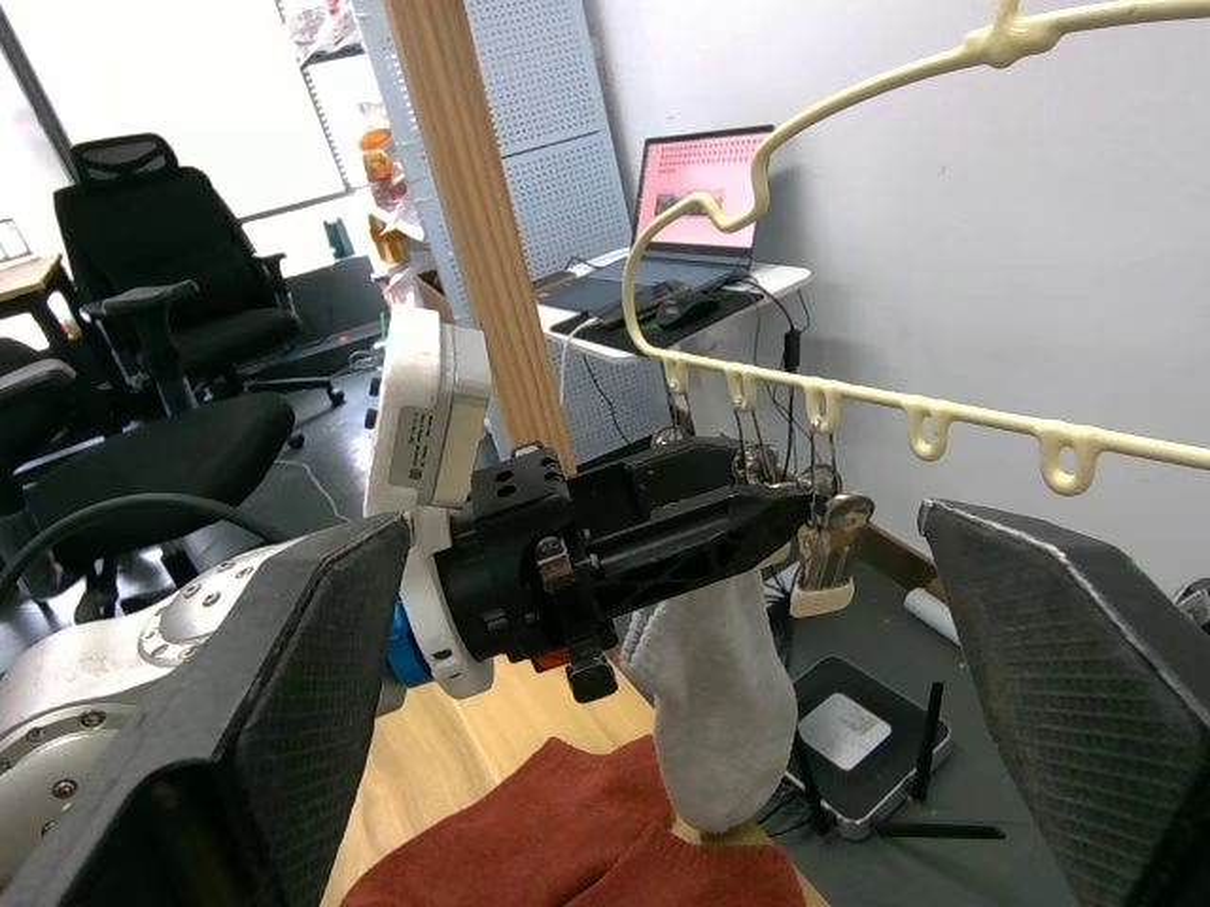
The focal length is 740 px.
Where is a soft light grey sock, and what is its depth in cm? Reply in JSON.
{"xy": [700, 652], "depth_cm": 30.3}
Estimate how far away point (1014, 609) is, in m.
0.082
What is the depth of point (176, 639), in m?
0.220
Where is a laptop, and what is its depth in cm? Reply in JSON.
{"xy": [711, 161], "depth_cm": 132.5}
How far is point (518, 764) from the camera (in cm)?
42.3
